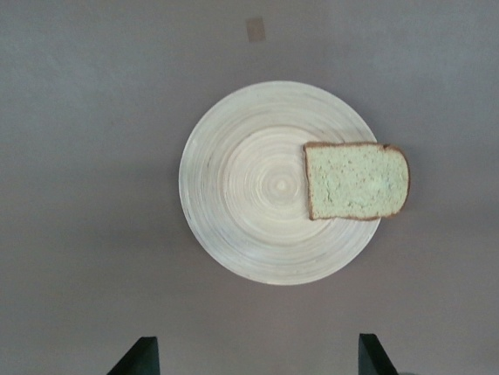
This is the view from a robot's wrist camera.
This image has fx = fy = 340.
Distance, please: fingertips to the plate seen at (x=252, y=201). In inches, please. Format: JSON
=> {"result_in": 14.7}
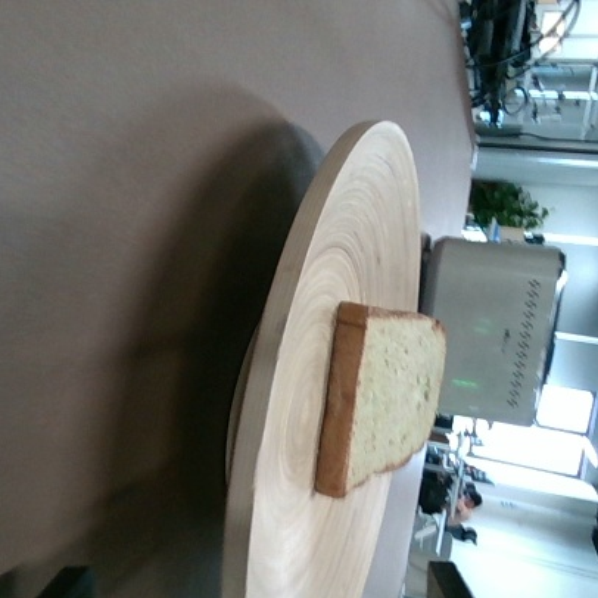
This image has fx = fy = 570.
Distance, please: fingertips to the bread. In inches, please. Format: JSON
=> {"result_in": 6.3}
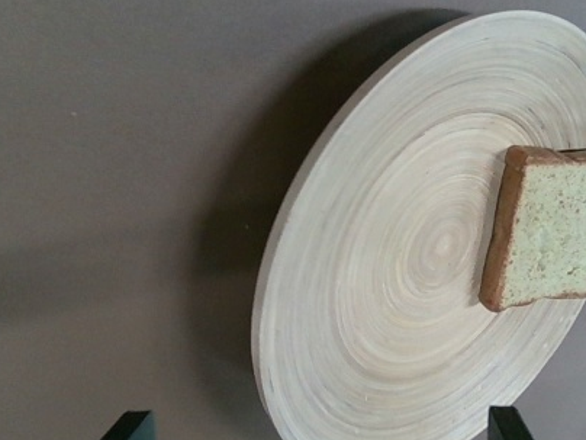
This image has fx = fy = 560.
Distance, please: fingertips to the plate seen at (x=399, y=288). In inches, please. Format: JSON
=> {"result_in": 7.3}
